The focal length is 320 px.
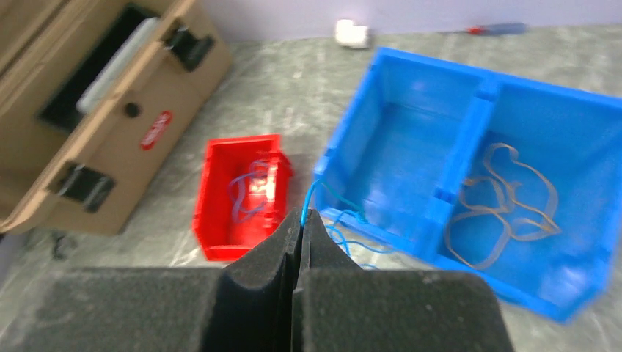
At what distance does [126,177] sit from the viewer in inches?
20.89

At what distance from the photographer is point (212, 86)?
0.622 metres

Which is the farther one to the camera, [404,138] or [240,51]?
[240,51]

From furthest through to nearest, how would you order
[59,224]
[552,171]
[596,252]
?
[59,224] → [552,171] → [596,252]

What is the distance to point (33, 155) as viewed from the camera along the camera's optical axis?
573 mm

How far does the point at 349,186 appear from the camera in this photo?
0.491 meters

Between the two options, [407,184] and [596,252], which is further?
[407,184]

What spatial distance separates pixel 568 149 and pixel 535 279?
176mm

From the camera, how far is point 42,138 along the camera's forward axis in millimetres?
576

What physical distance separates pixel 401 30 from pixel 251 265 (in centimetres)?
59.6

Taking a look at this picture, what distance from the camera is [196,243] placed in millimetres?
525

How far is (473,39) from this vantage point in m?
0.535

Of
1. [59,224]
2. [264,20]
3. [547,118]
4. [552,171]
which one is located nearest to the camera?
[547,118]

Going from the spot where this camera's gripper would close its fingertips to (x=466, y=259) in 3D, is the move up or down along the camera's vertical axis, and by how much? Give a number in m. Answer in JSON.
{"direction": "down", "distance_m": 0.092}

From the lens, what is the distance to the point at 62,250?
0.586 metres

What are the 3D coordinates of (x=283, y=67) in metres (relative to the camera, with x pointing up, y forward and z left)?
(0.207, 0.617, 0.064)

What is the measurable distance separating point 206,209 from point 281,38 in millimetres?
385

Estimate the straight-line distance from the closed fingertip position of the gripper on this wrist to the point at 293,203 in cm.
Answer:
36.1

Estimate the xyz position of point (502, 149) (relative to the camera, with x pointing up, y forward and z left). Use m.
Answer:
(0.035, 0.444, -0.262)

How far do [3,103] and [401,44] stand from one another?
0.678 meters

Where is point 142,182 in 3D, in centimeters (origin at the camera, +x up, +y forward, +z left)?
(-1.5, 56.7, 31.2)

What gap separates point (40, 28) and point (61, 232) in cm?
36.7

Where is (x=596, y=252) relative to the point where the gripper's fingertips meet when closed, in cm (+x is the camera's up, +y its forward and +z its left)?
(-5.4, 14.5, -26.8)

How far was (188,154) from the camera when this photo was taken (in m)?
0.597

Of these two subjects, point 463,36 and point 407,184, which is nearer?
point 407,184

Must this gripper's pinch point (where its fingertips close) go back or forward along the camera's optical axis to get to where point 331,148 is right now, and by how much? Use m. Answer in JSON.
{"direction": "forward", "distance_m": 0.249}

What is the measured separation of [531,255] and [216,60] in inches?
23.39
